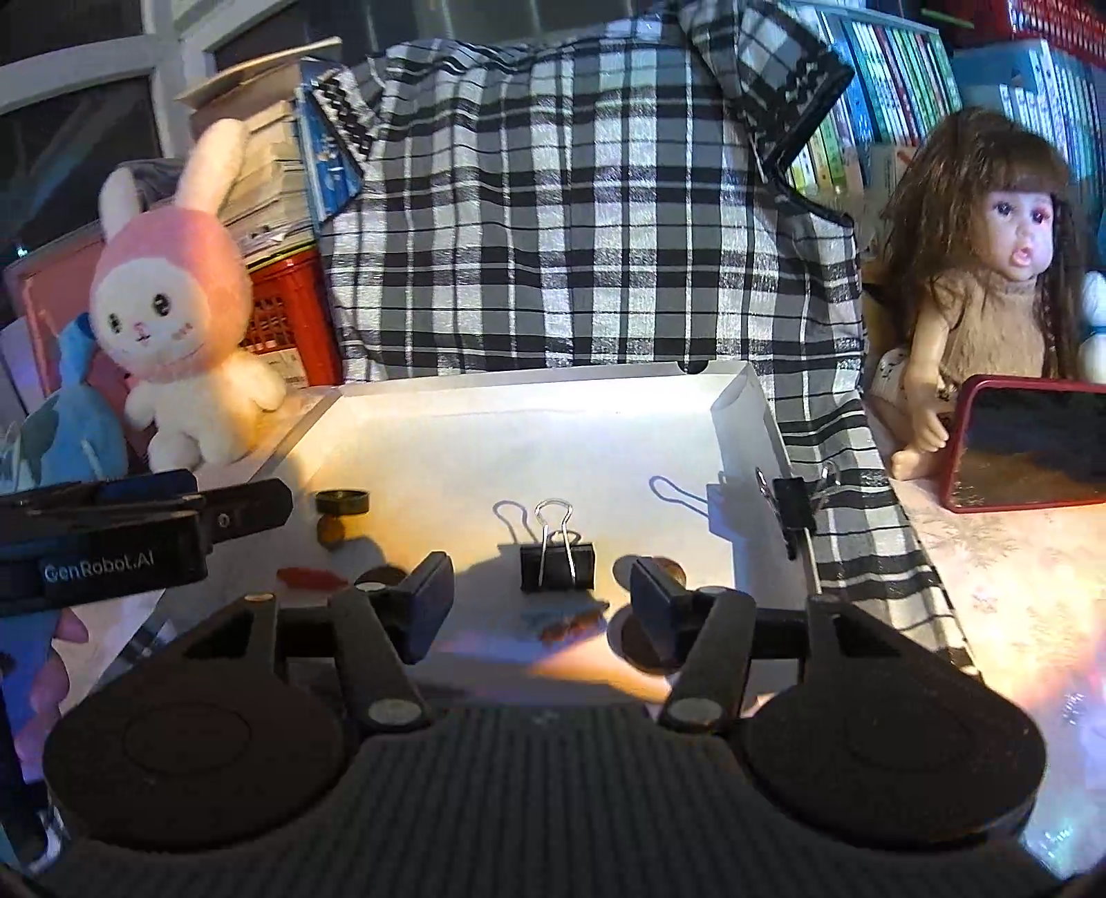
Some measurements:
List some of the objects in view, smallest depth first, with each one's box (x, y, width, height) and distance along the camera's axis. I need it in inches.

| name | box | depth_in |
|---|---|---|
| black binder clip | [756, 462, 82, 98] | 8.1 |
| black binder clip | [520, 499, 75, 94] | 8.9 |
| red chili pepper | [276, 567, 72, 24] | 9.7 |
| black round cap | [315, 489, 54, 27] | 10.9 |
| white tray | [170, 363, 647, 340] | 11.7 |
| pink white bunny plush | [90, 119, 196, 353] | 12.2 |
| black white plaid cloth | [312, 0, 659, 667] | 12.6 |
| red plastic basket | [241, 247, 101, 138] | 17.1 |

